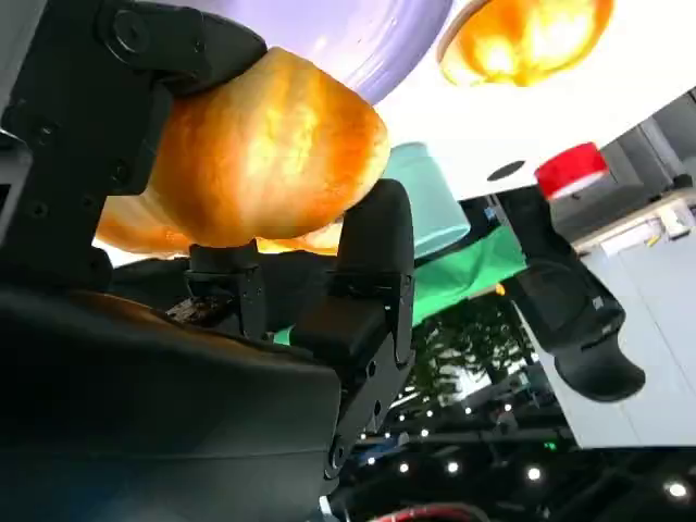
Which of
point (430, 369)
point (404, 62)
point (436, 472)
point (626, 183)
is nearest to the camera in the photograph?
point (404, 62)

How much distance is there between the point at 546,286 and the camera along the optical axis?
4.510 feet

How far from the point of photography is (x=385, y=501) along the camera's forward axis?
10.989 ft

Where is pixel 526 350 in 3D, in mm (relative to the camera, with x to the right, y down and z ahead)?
(1833, 881, 4360)

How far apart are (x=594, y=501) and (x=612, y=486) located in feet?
0.48

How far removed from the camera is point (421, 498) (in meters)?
3.31

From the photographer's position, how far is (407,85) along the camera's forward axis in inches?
12.41

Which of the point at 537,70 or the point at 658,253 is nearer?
the point at 537,70

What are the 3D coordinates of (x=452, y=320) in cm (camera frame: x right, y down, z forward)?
(116.7, 61.6, 475.8)

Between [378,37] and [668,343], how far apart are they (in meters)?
2.26

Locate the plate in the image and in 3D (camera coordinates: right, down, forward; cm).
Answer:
(360, 33), at (0.7, -12.4, 22.7)

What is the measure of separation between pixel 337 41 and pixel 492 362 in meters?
4.70

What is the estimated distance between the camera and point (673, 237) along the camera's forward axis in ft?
5.91

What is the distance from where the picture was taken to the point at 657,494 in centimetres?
240.3

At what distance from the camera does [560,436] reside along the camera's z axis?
3.12 m

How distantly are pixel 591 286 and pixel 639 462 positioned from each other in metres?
1.94

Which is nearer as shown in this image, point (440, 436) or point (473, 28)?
point (473, 28)

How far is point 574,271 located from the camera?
1.37 m

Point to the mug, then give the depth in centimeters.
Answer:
[430, 207], 38.7 centimeters
